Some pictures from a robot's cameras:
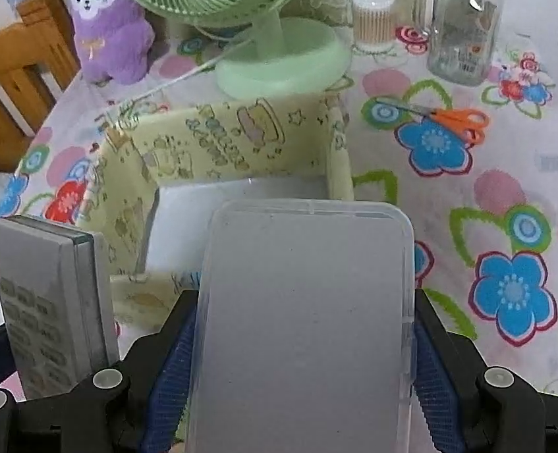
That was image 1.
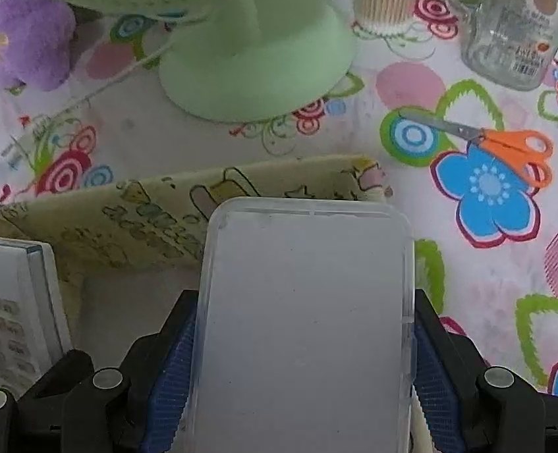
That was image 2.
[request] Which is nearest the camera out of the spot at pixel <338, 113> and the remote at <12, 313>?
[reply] The remote at <12, 313>
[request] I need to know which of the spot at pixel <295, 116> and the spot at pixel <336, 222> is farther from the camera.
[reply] The spot at pixel <295, 116>
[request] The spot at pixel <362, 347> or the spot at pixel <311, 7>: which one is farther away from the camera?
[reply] The spot at pixel <311, 7>
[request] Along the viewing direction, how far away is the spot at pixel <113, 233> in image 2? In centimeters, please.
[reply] 19.2 centimeters
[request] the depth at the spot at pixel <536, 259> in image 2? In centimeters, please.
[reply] 23.0 centimeters
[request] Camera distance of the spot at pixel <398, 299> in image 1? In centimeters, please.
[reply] 9.9 centimeters
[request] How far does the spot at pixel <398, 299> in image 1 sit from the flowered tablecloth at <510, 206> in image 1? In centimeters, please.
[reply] 29.6 centimeters
